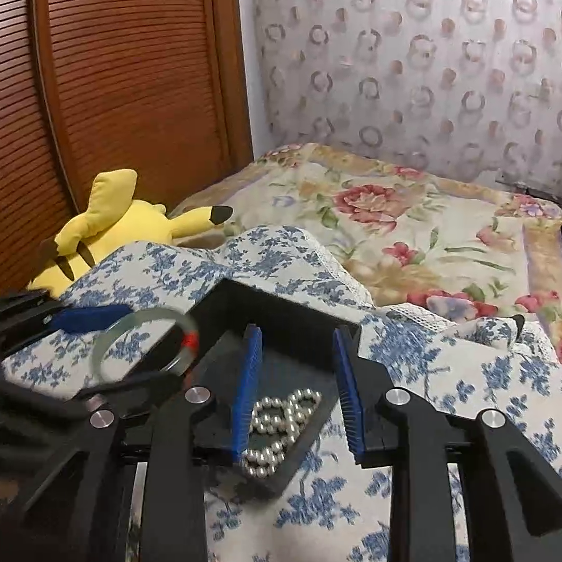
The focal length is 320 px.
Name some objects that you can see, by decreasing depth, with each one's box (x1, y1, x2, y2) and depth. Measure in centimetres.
- yellow Pikachu plush toy: [28, 169, 233, 298]; 61.6 cm
- black open box: [130, 279, 360, 496]; 25.5 cm
- white pearl necklace: [241, 388, 322, 479]; 20.4 cm

